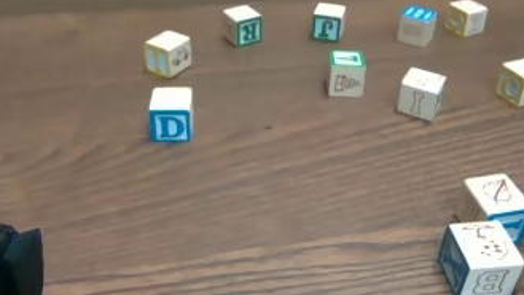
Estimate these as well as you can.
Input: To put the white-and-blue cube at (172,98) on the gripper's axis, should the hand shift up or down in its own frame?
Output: down
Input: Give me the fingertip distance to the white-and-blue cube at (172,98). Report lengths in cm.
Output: 30.3
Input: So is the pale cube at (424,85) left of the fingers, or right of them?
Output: right
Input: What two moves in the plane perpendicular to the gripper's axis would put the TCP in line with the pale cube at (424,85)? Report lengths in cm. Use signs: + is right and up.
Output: (11.7, -12.0)
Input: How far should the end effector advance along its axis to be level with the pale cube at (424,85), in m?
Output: 0.301
